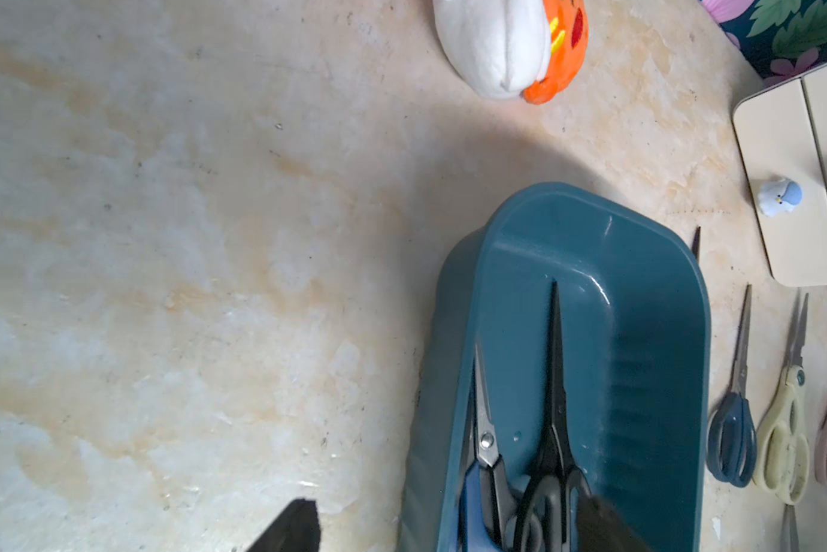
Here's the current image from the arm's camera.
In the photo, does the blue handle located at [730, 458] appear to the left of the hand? no
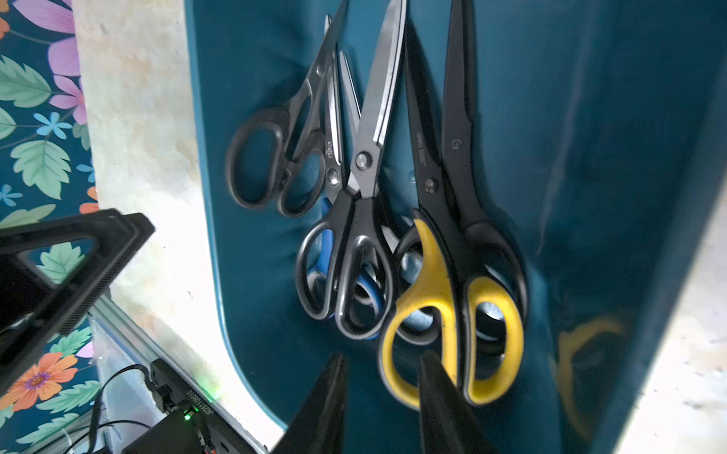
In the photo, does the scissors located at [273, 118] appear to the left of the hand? yes
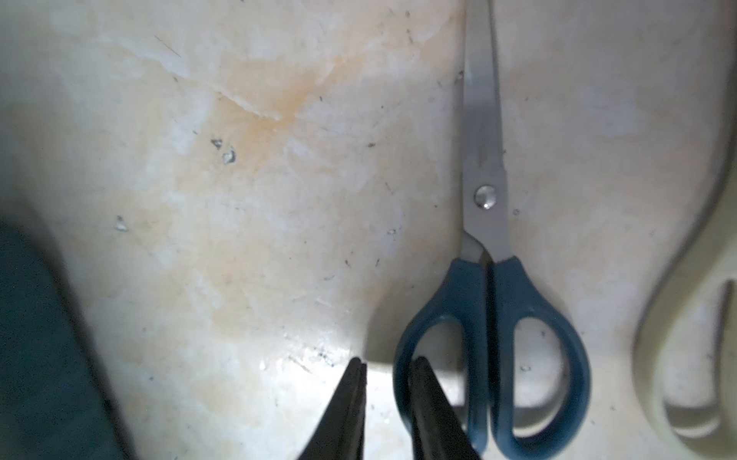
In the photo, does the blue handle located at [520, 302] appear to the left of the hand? no
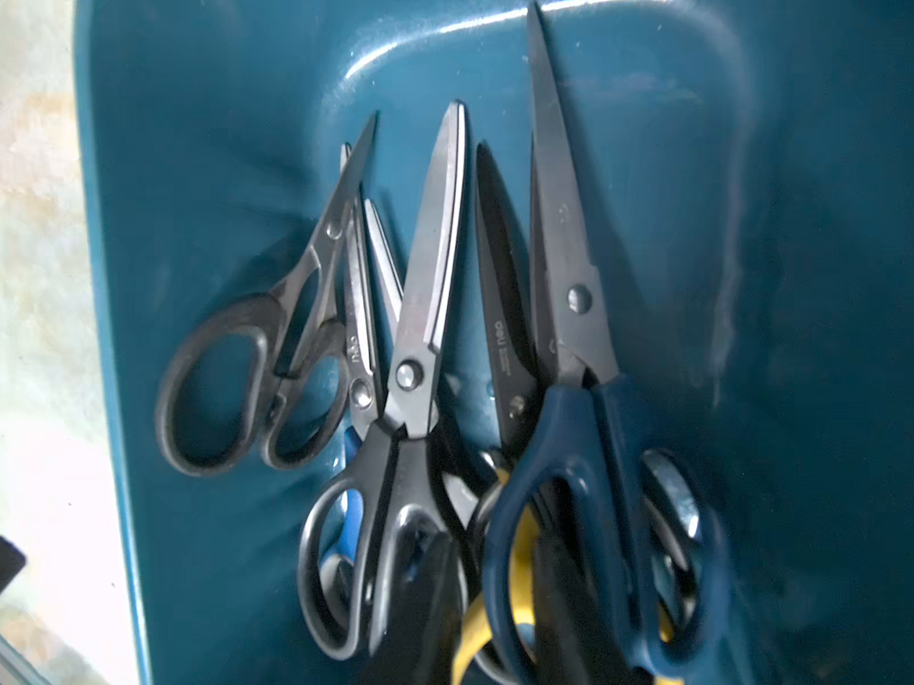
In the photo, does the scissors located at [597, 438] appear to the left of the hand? no
